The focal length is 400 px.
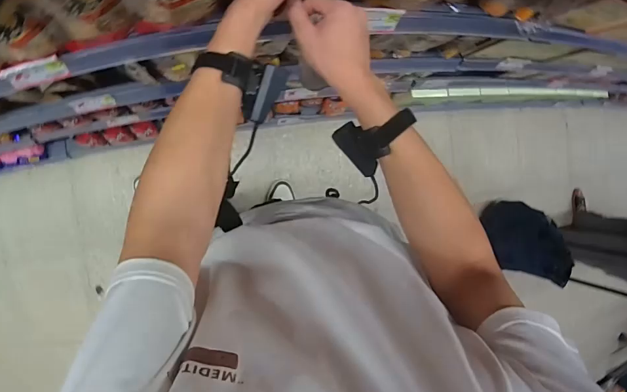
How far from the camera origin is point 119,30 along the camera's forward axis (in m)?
0.463

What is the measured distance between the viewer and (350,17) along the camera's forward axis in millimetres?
430

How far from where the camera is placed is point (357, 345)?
280mm

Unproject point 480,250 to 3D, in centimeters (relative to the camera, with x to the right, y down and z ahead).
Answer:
(18.6, 5.6, 41.3)

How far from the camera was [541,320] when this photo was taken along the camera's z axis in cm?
32.1

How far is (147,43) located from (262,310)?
16.98 inches

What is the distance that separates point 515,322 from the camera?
0.318m

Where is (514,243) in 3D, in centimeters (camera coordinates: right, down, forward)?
(81.1, 16.9, 145.0)

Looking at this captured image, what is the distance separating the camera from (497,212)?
1575 millimetres

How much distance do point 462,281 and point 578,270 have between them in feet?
3.866

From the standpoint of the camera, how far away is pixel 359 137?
1.626ft

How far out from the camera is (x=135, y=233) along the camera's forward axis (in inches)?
12.51

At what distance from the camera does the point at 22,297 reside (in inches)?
53.48

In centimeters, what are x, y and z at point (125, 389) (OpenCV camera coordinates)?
(-11.5, 12.5, 21.5)

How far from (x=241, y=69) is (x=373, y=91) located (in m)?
0.153
